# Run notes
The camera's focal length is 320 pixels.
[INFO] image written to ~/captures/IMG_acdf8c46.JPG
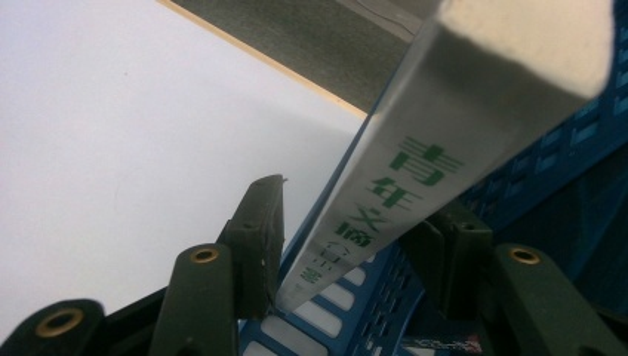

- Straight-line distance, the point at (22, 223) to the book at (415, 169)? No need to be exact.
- around 31 cm
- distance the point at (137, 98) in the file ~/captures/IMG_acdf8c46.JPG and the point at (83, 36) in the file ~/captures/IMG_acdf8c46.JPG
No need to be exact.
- around 9 cm
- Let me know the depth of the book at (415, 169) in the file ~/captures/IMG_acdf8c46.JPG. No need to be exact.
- around 6 cm
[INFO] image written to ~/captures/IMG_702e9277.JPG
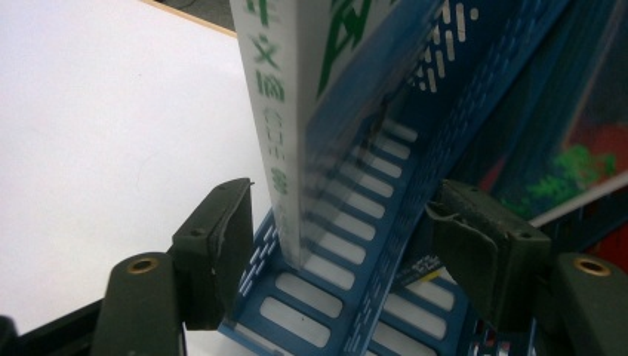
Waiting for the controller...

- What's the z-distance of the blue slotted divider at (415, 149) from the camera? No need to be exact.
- around 33 cm
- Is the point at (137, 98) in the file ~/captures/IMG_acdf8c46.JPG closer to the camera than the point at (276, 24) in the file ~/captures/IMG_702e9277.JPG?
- no
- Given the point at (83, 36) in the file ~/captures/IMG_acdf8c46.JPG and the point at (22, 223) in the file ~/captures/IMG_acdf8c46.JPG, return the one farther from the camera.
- the point at (83, 36) in the file ~/captures/IMG_acdf8c46.JPG
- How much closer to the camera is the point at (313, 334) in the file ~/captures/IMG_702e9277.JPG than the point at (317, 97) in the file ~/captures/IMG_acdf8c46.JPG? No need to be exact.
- 11 cm
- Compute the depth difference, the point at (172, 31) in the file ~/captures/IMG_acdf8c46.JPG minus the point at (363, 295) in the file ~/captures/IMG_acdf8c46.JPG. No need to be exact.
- around 8 cm
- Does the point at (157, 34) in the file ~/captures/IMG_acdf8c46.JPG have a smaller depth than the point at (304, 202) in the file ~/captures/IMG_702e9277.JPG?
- no
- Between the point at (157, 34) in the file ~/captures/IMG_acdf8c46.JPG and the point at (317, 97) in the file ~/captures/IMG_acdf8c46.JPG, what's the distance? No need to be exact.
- around 19 cm
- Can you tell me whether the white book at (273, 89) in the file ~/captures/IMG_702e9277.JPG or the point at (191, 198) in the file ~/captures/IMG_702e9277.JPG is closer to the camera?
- the white book at (273, 89) in the file ~/captures/IMG_702e9277.JPG
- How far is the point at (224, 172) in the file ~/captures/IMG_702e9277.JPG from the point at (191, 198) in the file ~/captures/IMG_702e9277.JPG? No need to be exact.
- around 4 cm
